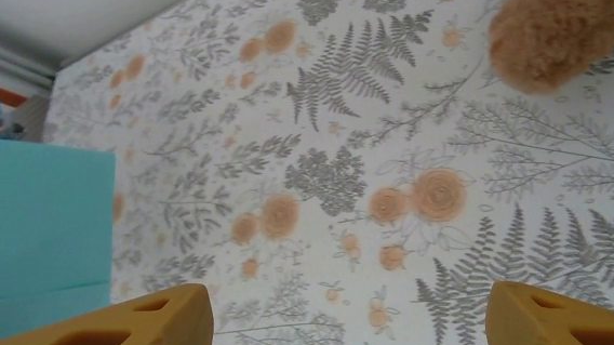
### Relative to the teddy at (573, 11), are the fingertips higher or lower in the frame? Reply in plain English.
In the frame, the fingertips appear lower than the teddy at (573, 11).

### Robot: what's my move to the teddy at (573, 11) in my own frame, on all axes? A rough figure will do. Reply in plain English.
124 millimetres right, 38 millimetres up and 174 millimetres forward to get there.

